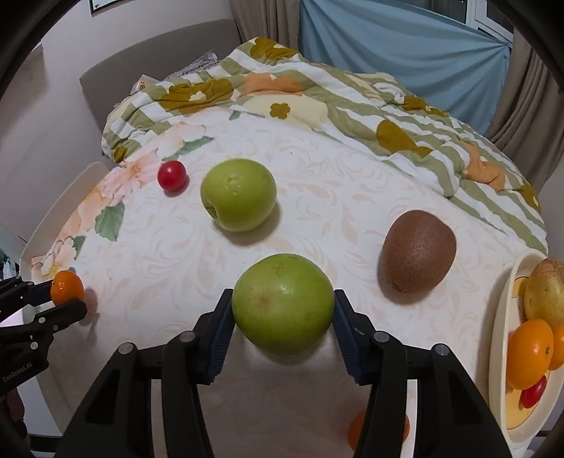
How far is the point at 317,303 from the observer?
0.094 meters

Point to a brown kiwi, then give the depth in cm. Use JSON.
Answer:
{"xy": [418, 252], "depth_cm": 11.1}

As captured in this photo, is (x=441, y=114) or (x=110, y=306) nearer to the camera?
(x=110, y=306)

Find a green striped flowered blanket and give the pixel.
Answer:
(317,99)

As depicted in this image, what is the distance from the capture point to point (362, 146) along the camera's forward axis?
51.1 centimetres

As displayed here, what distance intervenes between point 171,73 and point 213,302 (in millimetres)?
1351

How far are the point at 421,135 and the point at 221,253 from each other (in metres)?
0.737

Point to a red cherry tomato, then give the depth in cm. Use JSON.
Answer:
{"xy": [171, 175], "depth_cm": 18.1}

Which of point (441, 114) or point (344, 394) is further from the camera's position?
point (441, 114)

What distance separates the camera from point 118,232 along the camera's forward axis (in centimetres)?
17.5

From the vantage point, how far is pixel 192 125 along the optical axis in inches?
10.64

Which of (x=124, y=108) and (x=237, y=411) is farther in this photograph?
(x=124, y=108)

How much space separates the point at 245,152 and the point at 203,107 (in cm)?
71.6

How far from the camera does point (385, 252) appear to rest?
0.422 ft

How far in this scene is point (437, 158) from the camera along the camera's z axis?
401 millimetres

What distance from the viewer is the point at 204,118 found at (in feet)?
0.912

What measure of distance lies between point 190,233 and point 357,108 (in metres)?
0.668

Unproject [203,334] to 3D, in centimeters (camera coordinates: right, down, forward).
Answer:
(-3.2, 3.8, 7.8)

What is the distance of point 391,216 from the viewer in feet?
0.550

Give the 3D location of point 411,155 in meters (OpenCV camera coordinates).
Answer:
(0.303, -0.200, 0.417)

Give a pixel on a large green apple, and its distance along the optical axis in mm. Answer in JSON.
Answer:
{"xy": [283, 303], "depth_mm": 91}

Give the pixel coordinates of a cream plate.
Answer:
(501, 352)
